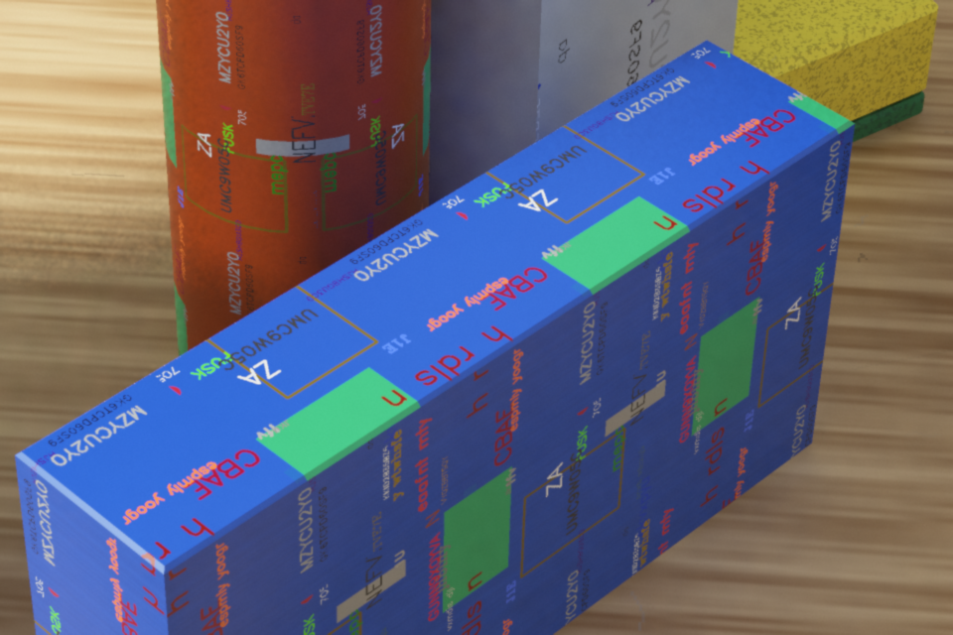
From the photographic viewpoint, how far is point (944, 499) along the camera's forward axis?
1.918ft

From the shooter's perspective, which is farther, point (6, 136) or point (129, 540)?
point (6, 136)

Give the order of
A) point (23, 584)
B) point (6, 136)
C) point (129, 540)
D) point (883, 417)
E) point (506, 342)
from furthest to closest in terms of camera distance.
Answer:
point (6, 136), point (883, 417), point (23, 584), point (506, 342), point (129, 540)

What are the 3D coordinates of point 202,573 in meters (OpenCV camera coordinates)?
(-0.044, 0.041, 0.455)

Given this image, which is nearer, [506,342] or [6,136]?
[506,342]

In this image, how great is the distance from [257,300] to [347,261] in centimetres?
6.7

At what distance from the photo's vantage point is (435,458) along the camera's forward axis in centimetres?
49.0

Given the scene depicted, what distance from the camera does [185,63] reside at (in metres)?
0.540

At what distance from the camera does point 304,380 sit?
1.580ft

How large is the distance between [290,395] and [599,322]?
0.062 m

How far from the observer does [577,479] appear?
20.86 inches

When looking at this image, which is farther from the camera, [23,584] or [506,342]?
[23,584]

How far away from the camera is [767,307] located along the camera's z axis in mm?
552

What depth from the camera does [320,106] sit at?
537mm

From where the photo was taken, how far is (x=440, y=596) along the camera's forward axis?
0.514 metres

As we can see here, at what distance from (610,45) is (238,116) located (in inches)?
3.34

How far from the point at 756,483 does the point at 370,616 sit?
0.382 feet

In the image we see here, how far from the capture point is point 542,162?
1.734 ft

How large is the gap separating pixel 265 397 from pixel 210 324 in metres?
0.104

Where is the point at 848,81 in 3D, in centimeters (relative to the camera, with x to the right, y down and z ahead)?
(8.6, -5.5, 66.0)

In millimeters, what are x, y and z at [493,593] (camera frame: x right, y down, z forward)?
(3, 51, 528)

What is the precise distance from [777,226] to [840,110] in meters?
0.132

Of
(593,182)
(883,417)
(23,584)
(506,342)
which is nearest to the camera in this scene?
(506,342)
